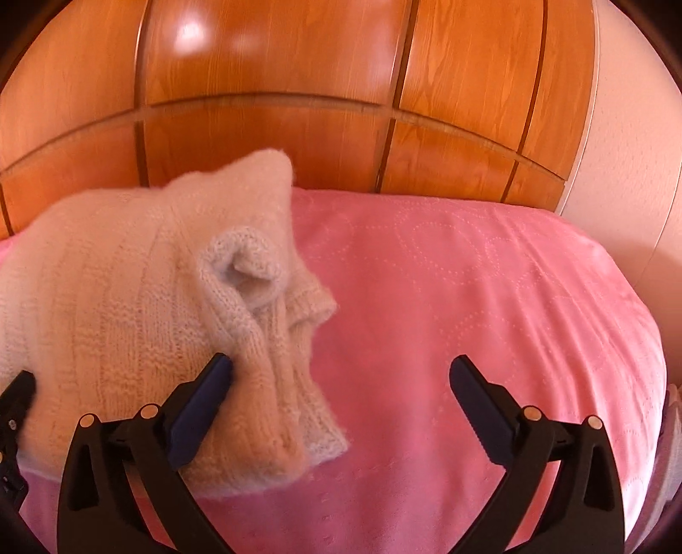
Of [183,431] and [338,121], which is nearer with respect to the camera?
[183,431]

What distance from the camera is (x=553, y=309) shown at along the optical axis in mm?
235

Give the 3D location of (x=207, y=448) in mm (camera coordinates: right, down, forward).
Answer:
(-50, 60, 74)

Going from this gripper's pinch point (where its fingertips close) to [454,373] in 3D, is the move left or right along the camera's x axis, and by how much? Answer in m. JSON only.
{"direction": "right", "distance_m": 0.047}

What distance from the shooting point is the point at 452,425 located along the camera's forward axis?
5.03 inches

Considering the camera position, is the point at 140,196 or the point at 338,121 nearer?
the point at 140,196

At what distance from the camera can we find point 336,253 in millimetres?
239

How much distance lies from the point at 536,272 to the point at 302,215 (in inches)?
12.38

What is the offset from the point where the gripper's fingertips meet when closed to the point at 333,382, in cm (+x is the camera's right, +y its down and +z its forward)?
(-0.7, 1.8, 1.3)

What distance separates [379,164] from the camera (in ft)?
1.357

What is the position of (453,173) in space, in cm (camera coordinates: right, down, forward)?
(22.5, -23.0, 46.8)

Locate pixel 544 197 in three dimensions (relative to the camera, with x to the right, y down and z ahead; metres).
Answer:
(0.622, -0.276, 0.601)

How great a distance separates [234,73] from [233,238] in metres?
0.315

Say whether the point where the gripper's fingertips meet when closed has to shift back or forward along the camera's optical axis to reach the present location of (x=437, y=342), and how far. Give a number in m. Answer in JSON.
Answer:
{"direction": "forward", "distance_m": 0.049}

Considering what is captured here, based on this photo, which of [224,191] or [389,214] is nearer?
[224,191]

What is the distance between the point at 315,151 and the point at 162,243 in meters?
0.315

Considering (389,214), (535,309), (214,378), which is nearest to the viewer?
(214,378)

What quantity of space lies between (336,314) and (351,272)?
0.169 feet

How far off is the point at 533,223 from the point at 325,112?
1.500ft

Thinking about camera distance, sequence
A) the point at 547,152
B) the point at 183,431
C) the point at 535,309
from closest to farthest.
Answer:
the point at 183,431 → the point at 535,309 → the point at 547,152

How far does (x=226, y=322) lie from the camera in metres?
0.100

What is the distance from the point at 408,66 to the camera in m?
0.298

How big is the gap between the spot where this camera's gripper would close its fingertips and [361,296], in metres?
0.079

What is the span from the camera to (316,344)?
0.161 meters

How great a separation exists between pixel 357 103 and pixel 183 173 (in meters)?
0.282

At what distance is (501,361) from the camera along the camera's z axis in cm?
17.2

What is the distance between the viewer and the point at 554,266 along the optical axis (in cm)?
31.3
